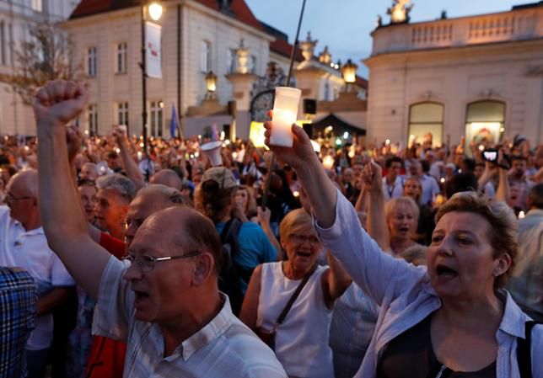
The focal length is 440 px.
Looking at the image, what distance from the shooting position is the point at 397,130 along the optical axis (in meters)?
17.7

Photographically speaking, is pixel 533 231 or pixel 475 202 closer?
pixel 475 202

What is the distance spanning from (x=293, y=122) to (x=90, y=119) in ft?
109

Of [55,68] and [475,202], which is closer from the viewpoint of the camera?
[475,202]

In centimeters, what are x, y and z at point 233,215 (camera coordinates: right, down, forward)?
(-33, 24, 395)

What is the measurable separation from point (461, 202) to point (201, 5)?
95.8 feet

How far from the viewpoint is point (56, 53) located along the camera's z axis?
32.7 m

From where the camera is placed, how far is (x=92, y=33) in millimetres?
30938

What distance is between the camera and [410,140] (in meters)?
16.7

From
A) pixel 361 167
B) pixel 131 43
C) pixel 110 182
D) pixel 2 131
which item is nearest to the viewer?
pixel 110 182

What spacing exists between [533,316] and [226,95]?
30.9 metres

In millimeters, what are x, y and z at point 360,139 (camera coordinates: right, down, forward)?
(3794, -2122, 18922)

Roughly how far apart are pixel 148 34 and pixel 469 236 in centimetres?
899

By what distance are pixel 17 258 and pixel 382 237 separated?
237cm

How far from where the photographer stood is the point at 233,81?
24.5m

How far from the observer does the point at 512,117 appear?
1606 cm

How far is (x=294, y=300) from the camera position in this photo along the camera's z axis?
2623 mm

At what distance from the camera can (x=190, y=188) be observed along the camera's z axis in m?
6.41

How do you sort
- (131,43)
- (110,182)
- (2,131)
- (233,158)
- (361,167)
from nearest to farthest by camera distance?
(110,182), (361,167), (233,158), (131,43), (2,131)

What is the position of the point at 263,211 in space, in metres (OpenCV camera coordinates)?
(-0.08, 0.24, 4.64)

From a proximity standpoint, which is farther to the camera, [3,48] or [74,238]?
[3,48]

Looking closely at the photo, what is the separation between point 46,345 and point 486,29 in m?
17.6

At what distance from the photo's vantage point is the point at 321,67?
2005 centimetres
